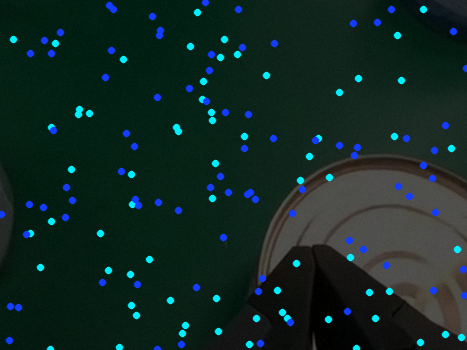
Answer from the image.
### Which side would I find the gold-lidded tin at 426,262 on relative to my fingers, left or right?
With the gripper as reference, the gold-lidded tin at 426,262 sits to the right.

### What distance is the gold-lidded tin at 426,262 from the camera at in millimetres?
The gold-lidded tin at 426,262 has a depth from the camera of 133 mm.

